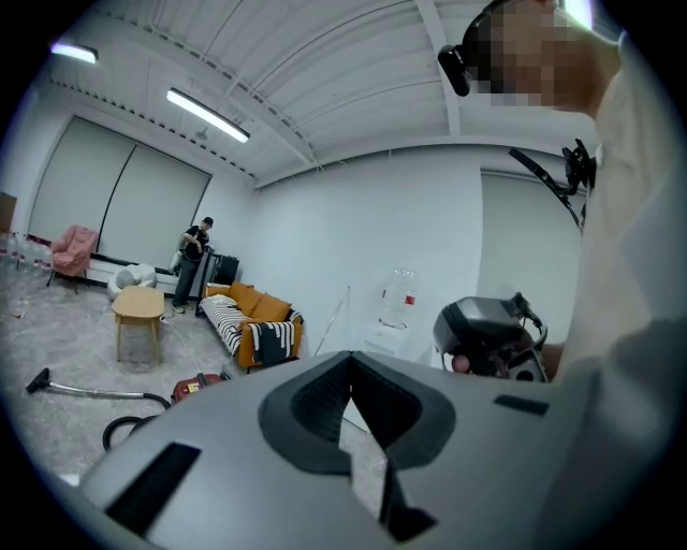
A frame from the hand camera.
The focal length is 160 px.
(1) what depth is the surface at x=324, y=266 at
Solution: Approximately 1819 millimetres
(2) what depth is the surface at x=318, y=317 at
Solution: Approximately 1740 millimetres
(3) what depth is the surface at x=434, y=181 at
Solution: Approximately 1359 millimetres
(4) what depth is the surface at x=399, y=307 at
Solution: Approximately 1139 millimetres
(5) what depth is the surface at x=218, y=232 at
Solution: Approximately 2729 millimetres
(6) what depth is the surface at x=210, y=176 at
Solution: Approximately 2461 millimetres
